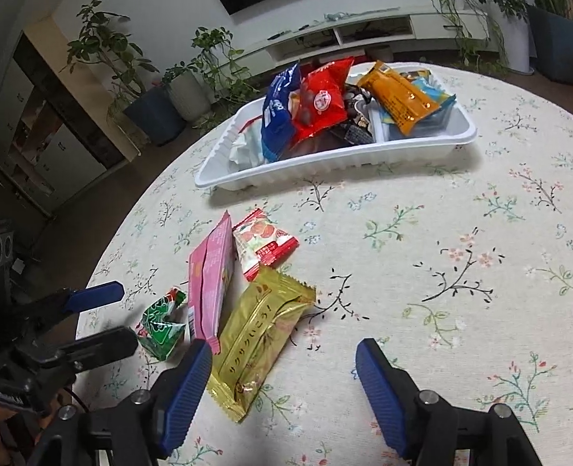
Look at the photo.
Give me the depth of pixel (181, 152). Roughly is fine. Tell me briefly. In camera coordinates, pixel (181, 152) has a depth of 198 centimetres.
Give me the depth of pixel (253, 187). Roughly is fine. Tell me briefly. In camera coordinates, pixel (253, 187) has a depth of 28 centimetres.
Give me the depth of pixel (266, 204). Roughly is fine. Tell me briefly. In camera coordinates, pixel (266, 204) has a depth of 25 centimetres.
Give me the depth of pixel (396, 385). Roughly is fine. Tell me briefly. In camera coordinates, pixel (396, 385) has a depth of 7 centimetres.
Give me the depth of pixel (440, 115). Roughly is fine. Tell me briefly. In camera coordinates, pixel (440, 115) has a depth of 21 centimetres.
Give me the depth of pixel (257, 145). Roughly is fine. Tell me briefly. In camera coordinates, pixel (257, 145) has a depth of 28 centimetres.
